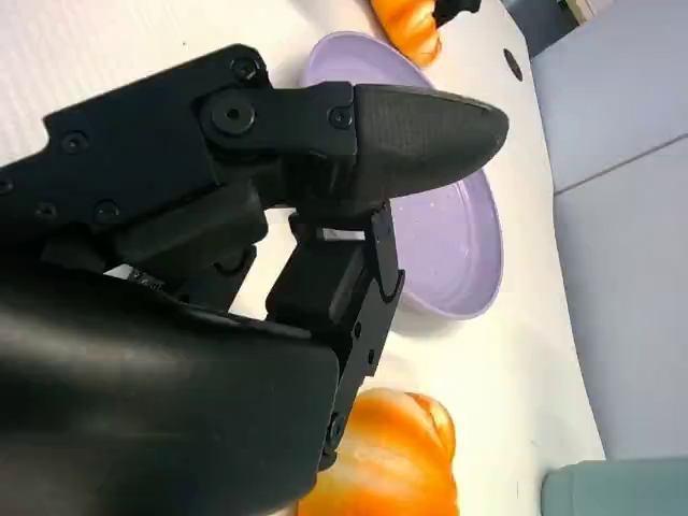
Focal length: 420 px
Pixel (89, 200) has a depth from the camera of six centimetres.
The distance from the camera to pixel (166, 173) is six centimetres.
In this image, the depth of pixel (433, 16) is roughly thirty-five centimetres.
